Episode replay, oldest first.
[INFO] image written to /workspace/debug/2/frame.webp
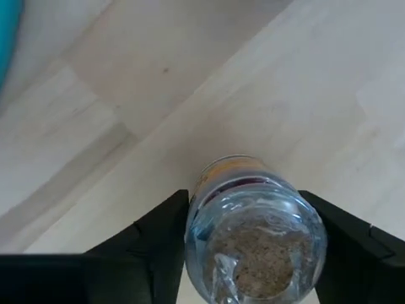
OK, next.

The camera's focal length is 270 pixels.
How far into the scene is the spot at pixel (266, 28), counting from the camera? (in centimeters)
Approximately 11.2 cm.
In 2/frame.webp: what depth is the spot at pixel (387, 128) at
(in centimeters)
Approximately 11.8 cm.
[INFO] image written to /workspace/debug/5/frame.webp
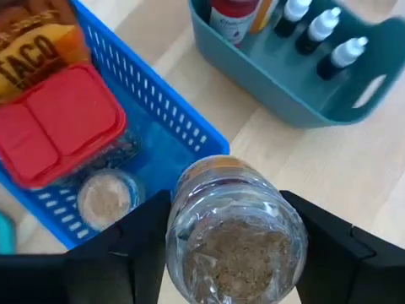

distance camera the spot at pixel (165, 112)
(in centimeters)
Approximately 20.0 cm.
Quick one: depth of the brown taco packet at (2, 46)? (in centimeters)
Approximately 13.0 cm.
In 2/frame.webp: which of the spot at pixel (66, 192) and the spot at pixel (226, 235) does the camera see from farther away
The spot at pixel (66, 192).
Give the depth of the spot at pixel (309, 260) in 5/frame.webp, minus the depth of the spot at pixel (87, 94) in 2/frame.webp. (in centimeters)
-3.9 cm.
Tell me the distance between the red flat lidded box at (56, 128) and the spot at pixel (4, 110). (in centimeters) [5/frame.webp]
Approximately 2.8 cm.
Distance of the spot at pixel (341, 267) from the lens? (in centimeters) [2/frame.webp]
Approximately 6.9 cm.
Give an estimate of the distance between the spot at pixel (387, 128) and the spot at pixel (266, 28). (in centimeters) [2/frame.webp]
Approximately 7.0 cm.
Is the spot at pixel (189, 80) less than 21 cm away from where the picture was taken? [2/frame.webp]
Yes.
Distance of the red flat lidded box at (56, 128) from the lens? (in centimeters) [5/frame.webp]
Approximately 14.0 cm.
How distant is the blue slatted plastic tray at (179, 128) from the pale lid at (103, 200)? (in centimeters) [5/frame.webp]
Approximately 7.6 cm.
